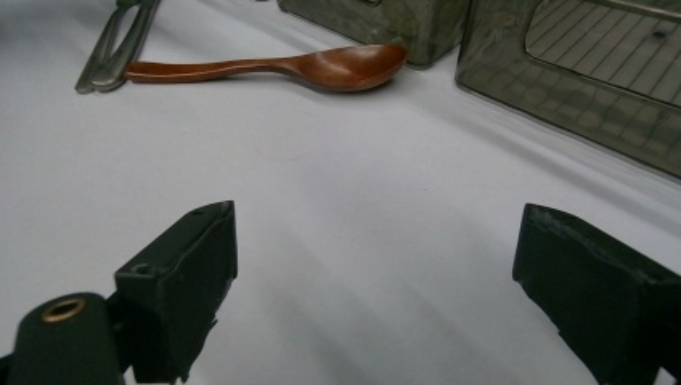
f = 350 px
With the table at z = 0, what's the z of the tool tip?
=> 1.3 inches
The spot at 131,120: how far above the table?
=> 0.0 inches
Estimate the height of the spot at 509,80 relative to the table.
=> 0.6 inches
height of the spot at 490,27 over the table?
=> 1.5 inches
